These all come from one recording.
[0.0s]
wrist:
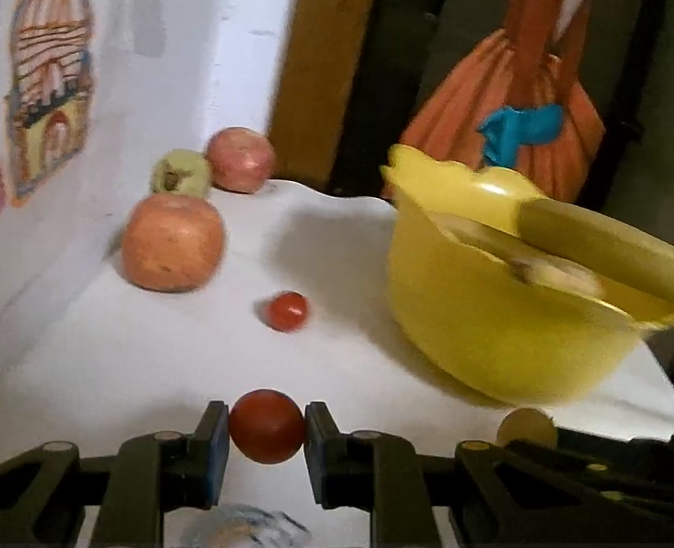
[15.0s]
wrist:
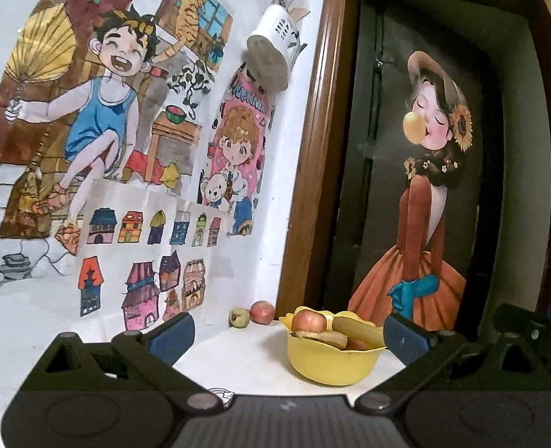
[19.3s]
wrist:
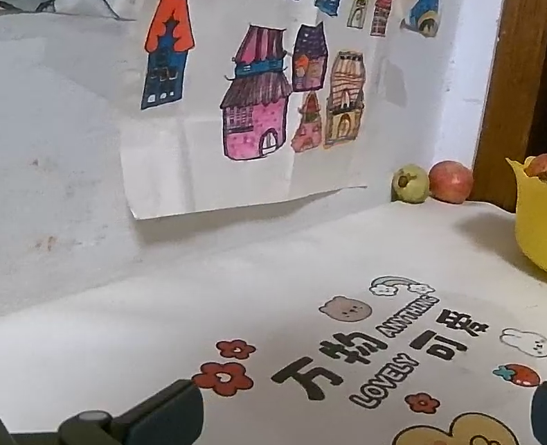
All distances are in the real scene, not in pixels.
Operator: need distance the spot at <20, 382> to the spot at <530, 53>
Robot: It's about 76.3 cm.
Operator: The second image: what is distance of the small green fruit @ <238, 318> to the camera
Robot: Roughly 70.0 cm.
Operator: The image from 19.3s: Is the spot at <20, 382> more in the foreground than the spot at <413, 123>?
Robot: Yes.
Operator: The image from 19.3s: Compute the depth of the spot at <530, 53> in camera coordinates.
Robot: It's about 68.0 cm away.
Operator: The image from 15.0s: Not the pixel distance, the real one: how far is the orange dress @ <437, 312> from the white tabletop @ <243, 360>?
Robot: About 96.9 cm apart.
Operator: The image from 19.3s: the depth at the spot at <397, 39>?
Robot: It's roughly 59.1 cm from the lens.
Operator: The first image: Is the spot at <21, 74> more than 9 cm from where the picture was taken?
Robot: Yes.
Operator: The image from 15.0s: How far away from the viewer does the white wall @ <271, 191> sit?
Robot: It's 84.5 cm away.
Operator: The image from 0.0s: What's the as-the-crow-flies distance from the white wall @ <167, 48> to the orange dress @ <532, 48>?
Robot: That's roughly 73.6 cm.
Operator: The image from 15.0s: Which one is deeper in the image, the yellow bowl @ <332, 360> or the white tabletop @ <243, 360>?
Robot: It's the white tabletop.
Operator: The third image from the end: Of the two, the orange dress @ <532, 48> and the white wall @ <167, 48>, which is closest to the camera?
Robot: The white wall is the nearer one.
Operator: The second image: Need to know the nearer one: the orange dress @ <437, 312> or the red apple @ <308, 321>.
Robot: The red apple, it seems.
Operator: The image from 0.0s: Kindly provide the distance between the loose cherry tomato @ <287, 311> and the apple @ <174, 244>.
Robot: Estimated: 7.8 cm.
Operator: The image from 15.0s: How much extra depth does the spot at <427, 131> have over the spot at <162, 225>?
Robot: 61.8 cm behind.
